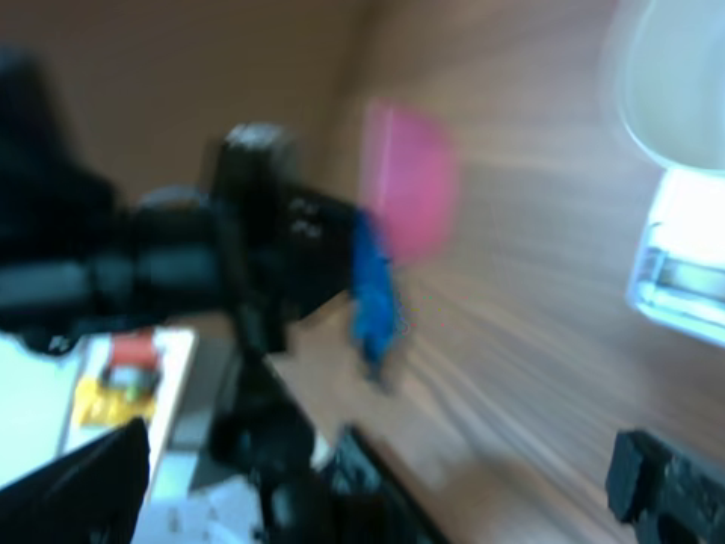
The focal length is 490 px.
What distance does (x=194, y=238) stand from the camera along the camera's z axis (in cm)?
22.2

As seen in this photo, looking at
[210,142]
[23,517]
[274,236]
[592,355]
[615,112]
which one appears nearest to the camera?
[23,517]

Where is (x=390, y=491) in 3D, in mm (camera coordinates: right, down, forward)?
(30, 227, 504)

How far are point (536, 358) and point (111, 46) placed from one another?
2.498ft

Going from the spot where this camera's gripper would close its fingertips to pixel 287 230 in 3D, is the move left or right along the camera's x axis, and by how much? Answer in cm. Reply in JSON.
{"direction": "left", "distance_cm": 4.0}

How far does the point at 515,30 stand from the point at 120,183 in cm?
64.9

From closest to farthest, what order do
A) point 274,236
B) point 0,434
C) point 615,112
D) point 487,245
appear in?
1. point 274,236
2. point 615,112
3. point 487,245
4. point 0,434

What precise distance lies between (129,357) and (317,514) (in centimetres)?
217.7

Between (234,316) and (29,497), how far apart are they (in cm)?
17.0

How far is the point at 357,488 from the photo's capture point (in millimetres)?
543

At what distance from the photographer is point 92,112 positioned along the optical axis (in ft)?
2.548

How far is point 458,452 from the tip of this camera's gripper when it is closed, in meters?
0.408

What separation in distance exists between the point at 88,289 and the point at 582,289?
0.340 metres

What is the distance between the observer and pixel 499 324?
1.495 ft

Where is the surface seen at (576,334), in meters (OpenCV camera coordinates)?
(0.171, 0.050, 0.382)

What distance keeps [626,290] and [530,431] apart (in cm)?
13.9

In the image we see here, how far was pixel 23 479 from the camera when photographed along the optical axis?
0.071 metres

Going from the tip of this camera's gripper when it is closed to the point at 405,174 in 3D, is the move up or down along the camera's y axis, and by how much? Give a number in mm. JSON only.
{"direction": "up", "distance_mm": 74}

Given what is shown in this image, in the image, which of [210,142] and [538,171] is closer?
[538,171]

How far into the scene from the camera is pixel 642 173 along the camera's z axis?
360mm

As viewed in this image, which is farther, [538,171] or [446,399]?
[446,399]

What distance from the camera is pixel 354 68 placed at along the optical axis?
2.874 feet

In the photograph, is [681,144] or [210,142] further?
[210,142]

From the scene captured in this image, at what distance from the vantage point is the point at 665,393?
1.033 feet

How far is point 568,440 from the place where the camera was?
0.370m

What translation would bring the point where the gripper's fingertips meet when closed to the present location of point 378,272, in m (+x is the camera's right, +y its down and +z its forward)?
(0.004, -0.034, 0.155)

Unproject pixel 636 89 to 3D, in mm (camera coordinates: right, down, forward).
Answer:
(165, -109, 283)
